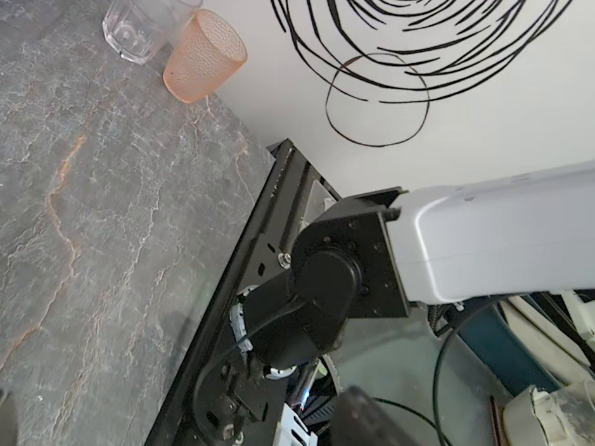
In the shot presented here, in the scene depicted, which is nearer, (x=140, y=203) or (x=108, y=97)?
(x=140, y=203)

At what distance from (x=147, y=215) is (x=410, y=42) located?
1.222 feet

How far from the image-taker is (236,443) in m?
0.303

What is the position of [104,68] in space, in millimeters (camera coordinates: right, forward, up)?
(-193, 386, 147)

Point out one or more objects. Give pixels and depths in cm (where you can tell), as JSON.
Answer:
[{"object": "cup", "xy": [204, 55], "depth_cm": 41.5}, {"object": "glass", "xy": [147, 5]}]

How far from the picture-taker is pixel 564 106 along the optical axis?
1.828 ft

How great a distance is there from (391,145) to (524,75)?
151 mm

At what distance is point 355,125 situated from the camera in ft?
1.973

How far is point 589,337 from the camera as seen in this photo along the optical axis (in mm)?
1169

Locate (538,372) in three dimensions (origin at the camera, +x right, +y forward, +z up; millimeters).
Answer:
(296, 701, -176)

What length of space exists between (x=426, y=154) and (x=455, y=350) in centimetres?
25.1

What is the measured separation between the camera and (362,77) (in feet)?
1.856

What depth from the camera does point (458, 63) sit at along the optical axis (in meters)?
0.545

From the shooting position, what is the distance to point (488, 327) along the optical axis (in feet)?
2.266

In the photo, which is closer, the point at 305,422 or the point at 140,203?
the point at 140,203

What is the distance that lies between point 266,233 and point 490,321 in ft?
1.216

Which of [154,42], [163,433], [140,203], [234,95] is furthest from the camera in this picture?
[234,95]

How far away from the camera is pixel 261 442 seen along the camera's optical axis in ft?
1.065
